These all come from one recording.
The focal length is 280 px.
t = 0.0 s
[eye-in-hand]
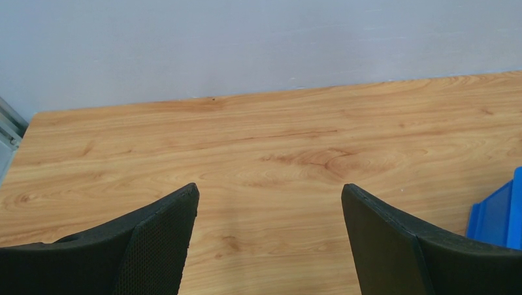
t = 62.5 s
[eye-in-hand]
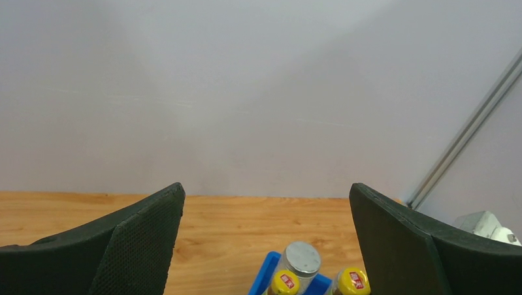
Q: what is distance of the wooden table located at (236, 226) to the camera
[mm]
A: It's 634 millimetres away.
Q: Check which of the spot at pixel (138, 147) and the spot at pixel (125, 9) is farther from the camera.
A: The spot at pixel (138, 147), it's more distant.
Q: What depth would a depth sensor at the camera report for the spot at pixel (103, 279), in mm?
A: It's roughly 73 millimetres from the lens.
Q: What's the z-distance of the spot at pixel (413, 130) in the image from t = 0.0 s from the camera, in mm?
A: It's roughly 413 millimetres from the lens.
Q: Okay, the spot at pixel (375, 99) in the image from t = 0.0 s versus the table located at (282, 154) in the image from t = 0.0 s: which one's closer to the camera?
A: The table located at (282, 154) in the image from t = 0.0 s is nearer the lens.
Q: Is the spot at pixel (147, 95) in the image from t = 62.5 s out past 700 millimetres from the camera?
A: no
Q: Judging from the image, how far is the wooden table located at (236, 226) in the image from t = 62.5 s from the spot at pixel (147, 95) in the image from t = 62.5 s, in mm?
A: The distance is about 334 millimetres.
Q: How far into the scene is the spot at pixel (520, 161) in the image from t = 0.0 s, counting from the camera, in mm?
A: Its depth is about 378 millimetres.
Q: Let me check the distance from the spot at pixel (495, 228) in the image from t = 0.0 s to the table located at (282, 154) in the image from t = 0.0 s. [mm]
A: I get 249 millimetres.
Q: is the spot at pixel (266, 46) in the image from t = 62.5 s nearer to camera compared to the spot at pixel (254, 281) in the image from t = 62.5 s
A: no
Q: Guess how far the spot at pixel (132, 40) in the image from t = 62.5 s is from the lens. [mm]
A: Roughly 461 millimetres from the viewpoint.
